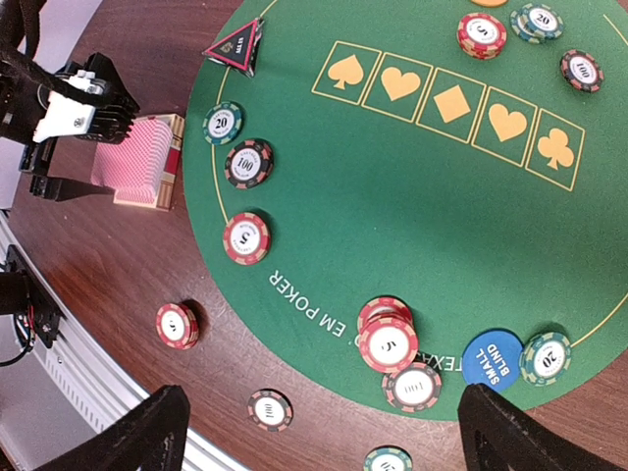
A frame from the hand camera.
Question: Give the depth of the surface at (190, 152) relative to the camera. (in centimetres) Answer in JSON.
Answer: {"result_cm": 29}

Question: Tell me the distance between the camera and the surface at (497, 78). (in centimetres) Answer in JSON.
Answer: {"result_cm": 22}

Question: How far back from the lens is the surface at (504, 160), in centimetres? Answer in JSON.
Answer: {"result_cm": 22}

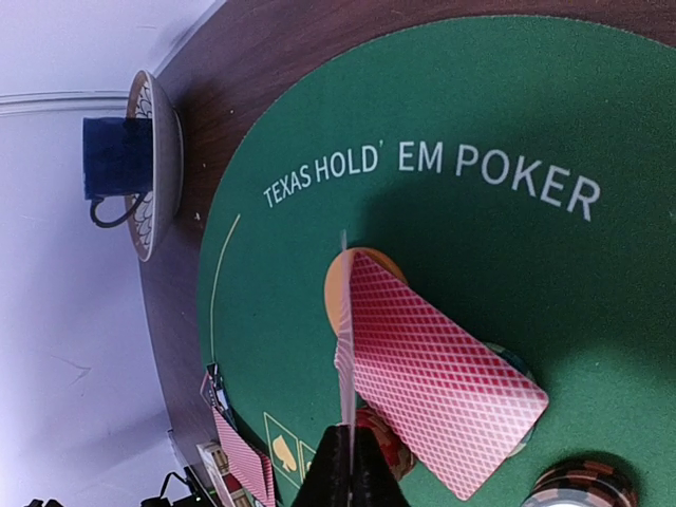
Question: Give the depth of the surface at (82, 212) relative to the camera. (in centimetres) Answer in JSON.
Answer: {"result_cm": 52}

Question: Tell me the distance between the camera and the surface at (406, 265). (in centimetres) Answer in JSON.
Answer: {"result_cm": 13}

Question: How far back from the lens is the surface at (418, 352), in centimetres? Answer in JSON.
Answer: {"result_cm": 12}

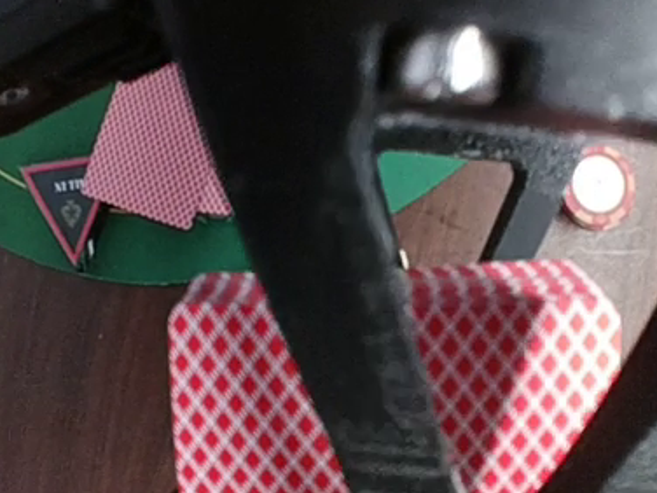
Question: Give the depth of the surface at (142, 303) relative to the camera. (in centimetres) Answer in JSON.
Answer: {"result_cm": 29}

Question: Tell me the distance between the camera and the surface at (152, 369). (in centimetres) Answer in JSON.
Answer: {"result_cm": 29}

Question: How far back from the lens is the surface at (217, 285), in centimetres? Answer in JSON.
Answer: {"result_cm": 8}

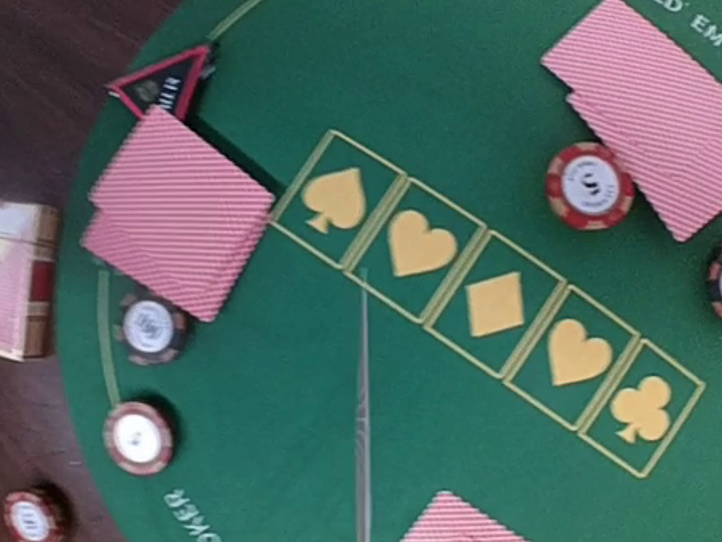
Question: Give the depth of the surface at (402, 157) relative to the camera. (in centimetres) Answer in JSON.
Answer: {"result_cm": 26}

Question: Tell me the distance between the camera and the surface at (70, 267). (in centimetres) Answer in JSON.
Answer: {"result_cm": 28}

Question: How far back from the lens is the surface at (271, 467), in centimetres? Answer in JSON.
Answer: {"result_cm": 25}

